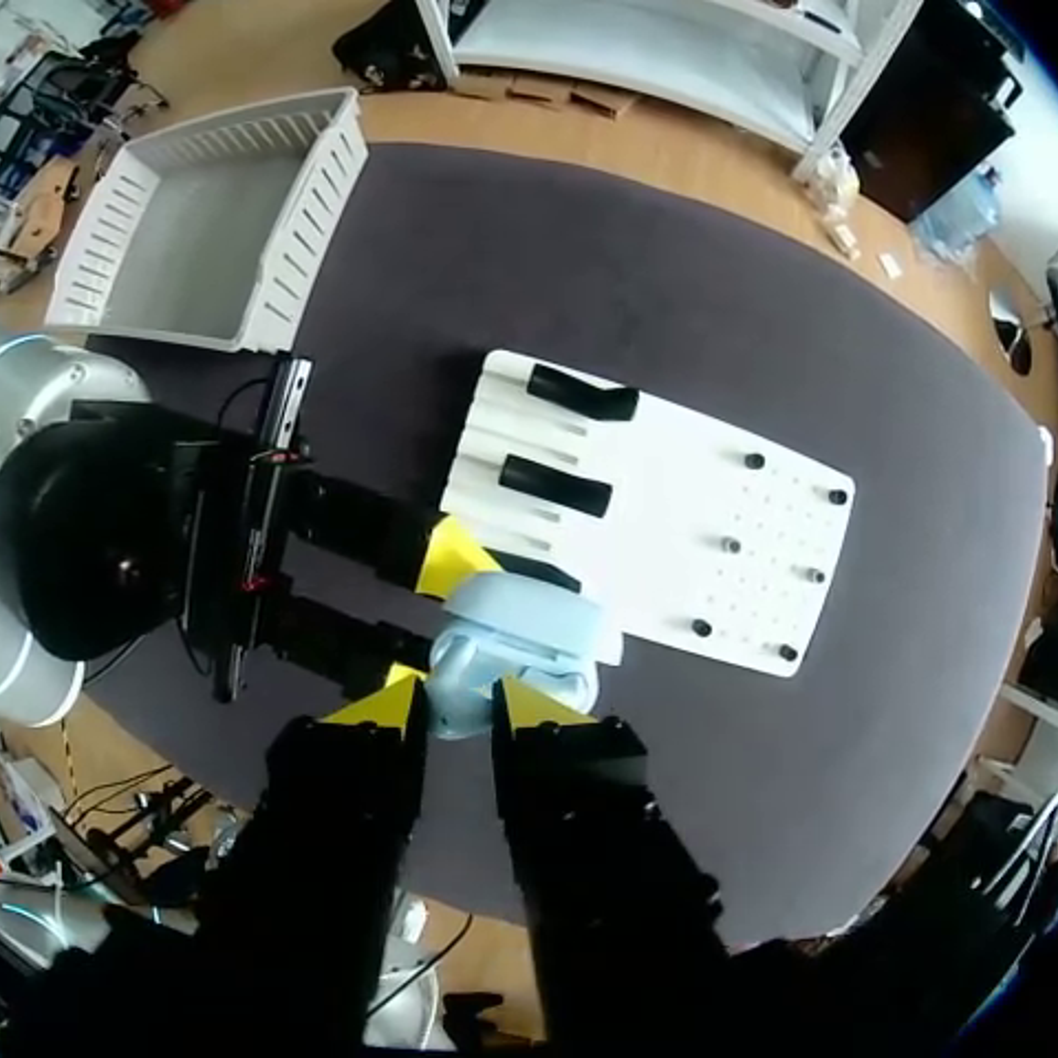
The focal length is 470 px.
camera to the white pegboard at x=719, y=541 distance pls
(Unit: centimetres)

28.8

